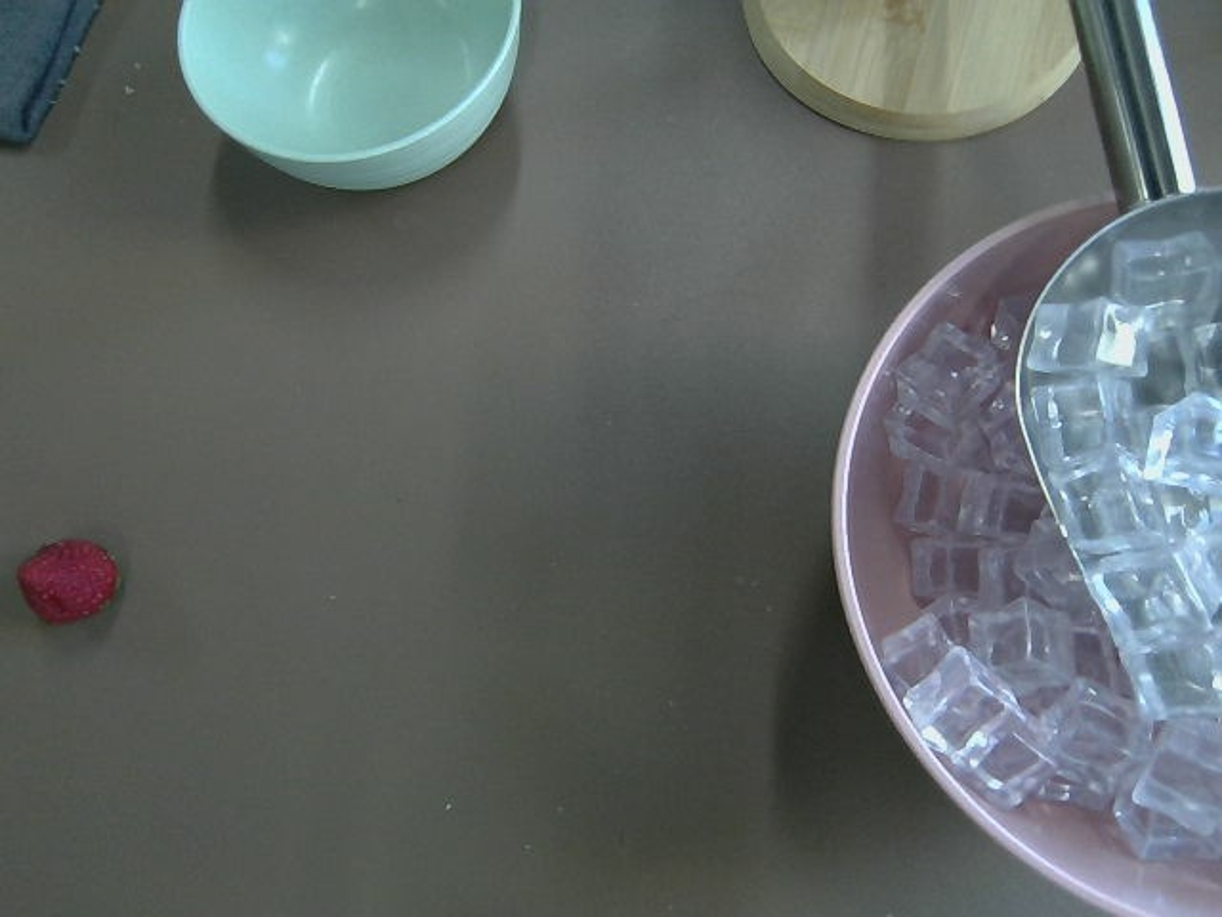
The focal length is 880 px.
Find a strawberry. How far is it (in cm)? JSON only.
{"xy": [69, 581], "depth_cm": 32.1}
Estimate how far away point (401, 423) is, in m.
0.354
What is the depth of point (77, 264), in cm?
38.4
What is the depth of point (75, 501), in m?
0.356
